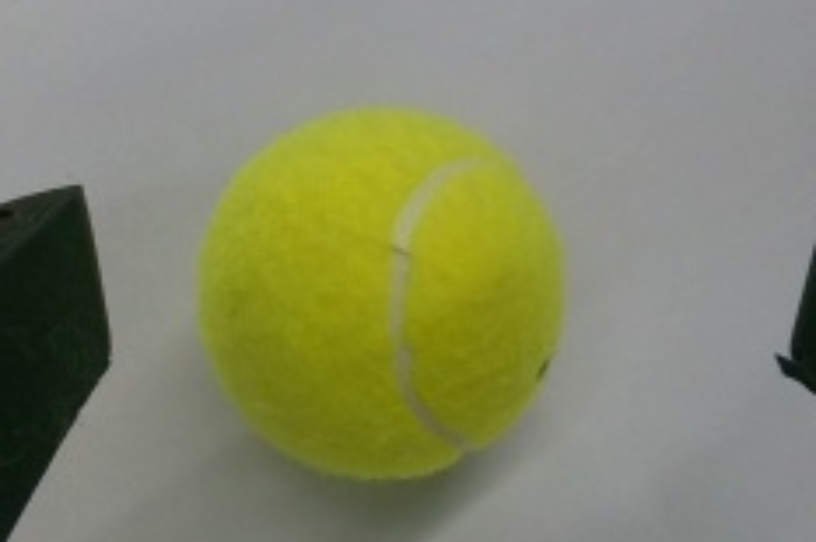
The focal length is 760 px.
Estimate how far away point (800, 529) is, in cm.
16.3
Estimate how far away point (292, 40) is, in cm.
19.7
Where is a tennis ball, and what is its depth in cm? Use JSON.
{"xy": [383, 291], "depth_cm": 10.9}
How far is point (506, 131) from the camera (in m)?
0.196
